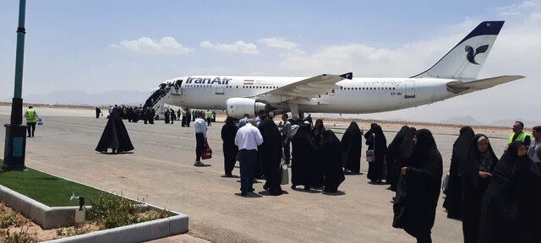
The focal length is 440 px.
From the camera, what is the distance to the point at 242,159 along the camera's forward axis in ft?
29.5

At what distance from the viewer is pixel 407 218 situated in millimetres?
5539

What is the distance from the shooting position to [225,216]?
7.09 metres

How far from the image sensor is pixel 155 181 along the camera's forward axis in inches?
391

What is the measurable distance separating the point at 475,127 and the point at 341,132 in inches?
1850

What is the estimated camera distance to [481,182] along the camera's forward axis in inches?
229

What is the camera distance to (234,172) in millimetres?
12156

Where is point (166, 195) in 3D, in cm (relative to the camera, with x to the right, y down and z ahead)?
(-198, 142, 851)

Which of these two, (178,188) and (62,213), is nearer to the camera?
(62,213)

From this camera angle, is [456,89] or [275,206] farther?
[456,89]

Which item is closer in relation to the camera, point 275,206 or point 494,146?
point 275,206

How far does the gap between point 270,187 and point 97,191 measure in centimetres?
336

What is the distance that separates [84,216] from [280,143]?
448 centimetres

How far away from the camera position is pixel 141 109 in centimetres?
3969

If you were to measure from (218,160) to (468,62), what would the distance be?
970 inches

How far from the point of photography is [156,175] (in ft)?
35.7

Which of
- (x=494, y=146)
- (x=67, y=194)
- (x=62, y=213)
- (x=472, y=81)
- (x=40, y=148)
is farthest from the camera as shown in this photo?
(x=472, y=81)

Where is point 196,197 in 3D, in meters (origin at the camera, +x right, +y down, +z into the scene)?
(-1.40, 1.44, 8.40)

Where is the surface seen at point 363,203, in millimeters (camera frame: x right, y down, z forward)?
(1813, 1600, 8633)

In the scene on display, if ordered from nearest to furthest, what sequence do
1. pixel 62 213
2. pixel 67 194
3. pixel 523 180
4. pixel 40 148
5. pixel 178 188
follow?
pixel 523 180 < pixel 62 213 < pixel 67 194 < pixel 178 188 < pixel 40 148

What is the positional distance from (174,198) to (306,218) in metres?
2.55

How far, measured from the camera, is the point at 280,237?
6.08 metres

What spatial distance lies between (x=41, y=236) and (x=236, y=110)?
25.1 m
